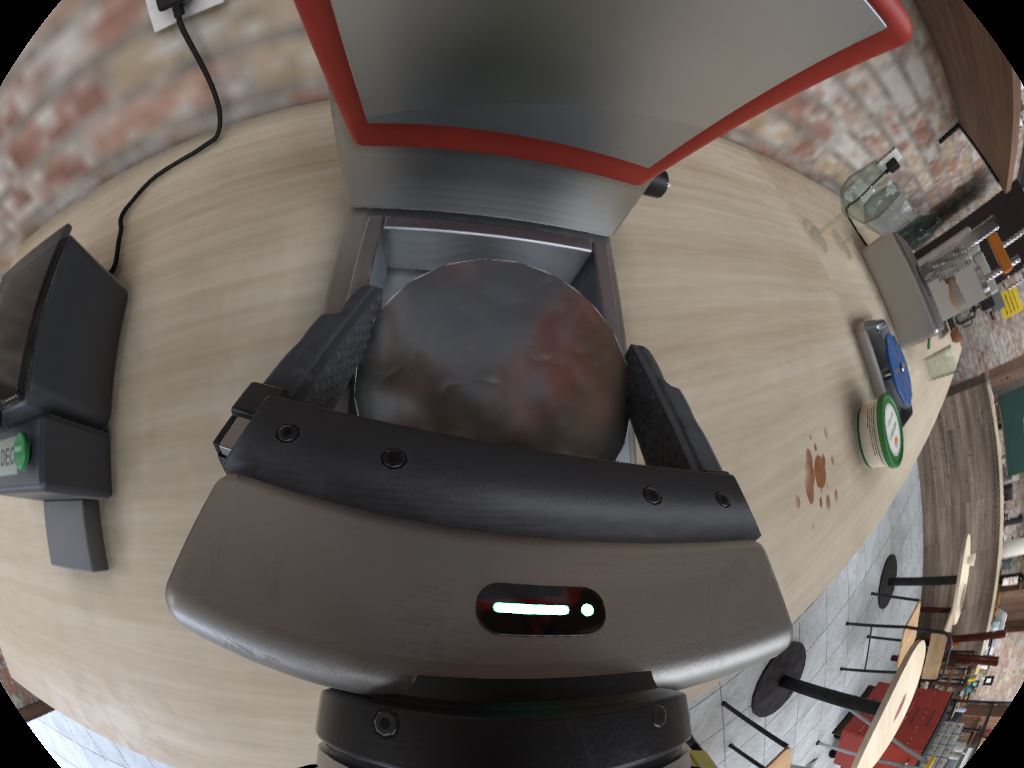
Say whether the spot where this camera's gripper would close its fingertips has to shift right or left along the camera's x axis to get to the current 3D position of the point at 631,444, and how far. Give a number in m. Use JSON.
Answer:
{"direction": "right", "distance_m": 0.075}

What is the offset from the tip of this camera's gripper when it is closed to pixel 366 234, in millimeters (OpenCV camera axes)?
(-75, -58, 16)

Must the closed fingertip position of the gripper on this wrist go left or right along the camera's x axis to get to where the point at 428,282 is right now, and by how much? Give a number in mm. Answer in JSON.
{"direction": "left", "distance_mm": 33}

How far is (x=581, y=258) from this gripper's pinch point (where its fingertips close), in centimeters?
8.5

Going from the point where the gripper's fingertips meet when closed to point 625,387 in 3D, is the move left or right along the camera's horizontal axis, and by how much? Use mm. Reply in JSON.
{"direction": "right", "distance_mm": 51}

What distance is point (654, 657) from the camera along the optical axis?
0.039 meters

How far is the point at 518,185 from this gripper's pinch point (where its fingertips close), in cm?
11.7

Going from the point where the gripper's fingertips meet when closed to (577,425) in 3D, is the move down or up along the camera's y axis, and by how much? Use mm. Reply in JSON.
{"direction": "down", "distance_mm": 38}

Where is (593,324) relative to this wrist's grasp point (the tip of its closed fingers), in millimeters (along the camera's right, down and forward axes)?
(38, -5, 3)

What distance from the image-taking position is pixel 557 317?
0.497 feet

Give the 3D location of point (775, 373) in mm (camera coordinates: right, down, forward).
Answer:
(259, -10, 285)

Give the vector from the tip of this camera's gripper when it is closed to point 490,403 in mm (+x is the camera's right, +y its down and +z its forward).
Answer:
(-6, 29, -17)

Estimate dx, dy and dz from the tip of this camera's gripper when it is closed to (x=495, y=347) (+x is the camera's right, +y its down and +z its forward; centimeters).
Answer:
(-0.4, 0.7, -1.0)

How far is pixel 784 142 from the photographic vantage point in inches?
16.88

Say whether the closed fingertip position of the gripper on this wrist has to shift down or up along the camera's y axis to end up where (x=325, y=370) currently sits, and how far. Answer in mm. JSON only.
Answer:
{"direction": "down", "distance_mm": 18}

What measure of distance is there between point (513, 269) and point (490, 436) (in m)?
0.075

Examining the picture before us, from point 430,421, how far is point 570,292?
84 millimetres

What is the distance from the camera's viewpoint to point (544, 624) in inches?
1.60

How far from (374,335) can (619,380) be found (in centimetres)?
10.3

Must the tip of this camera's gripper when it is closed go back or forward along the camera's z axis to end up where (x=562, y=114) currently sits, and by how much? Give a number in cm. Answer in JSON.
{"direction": "back", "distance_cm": 4.4}
